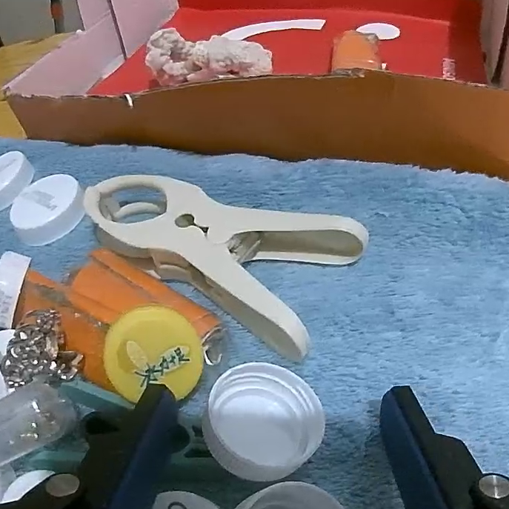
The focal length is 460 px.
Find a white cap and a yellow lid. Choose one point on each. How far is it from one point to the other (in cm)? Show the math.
White cap: pixel (264, 416), depth ≈ 11.6 cm
Yellow lid: pixel (153, 343), depth ≈ 12.4 cm
Difference across the image ≈ 3.6 cm
Depth difference = 12.4 − 11.6 = 0.8 cm
Distance = √(difference across the image² + depth difference²) = √(3.6² + 0.8²) = 3.7 cm
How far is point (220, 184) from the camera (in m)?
0.192
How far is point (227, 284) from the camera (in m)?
0.144
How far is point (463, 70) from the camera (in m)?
0.248
